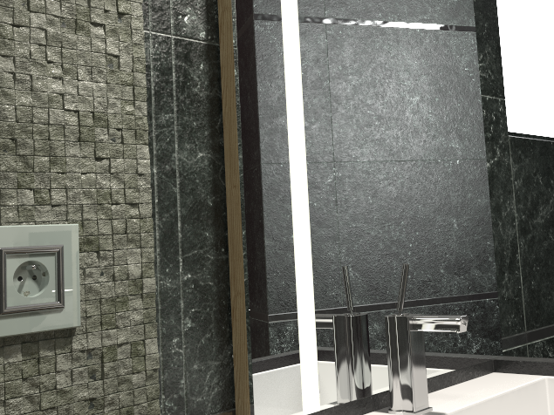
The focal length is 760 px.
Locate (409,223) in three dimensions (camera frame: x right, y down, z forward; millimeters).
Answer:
(247, 31, 1412)

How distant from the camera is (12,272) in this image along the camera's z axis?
3.14ft

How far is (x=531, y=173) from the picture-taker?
183 centimetres

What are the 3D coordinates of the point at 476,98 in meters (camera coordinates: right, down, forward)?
(0.43, -0.24, 1.61)

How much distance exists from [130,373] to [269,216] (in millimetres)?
298

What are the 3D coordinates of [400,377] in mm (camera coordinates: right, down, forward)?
(204, 282, 1267)

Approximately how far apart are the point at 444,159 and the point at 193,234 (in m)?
0.60

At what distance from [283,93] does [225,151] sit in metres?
0.14

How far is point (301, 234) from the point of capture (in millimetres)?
1227

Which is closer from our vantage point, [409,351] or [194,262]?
[194,262]

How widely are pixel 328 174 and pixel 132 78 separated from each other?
363 mm

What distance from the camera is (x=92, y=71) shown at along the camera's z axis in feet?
3.46

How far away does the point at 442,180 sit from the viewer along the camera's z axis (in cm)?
149

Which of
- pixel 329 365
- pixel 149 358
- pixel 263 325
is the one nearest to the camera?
pixel 149 358

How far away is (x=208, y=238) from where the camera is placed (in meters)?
1.16

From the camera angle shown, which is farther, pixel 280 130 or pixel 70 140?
pixel 280 130

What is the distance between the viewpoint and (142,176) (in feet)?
3.59

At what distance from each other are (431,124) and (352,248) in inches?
13.5

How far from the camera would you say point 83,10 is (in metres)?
1.05

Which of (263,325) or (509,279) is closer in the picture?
(263,325)

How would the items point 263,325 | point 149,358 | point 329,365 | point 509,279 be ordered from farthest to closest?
point 509,279 > point 329,365 > point 263,325 > point 149,358

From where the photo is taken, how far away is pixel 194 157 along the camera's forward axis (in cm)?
116

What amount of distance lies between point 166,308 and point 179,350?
0.06 metres
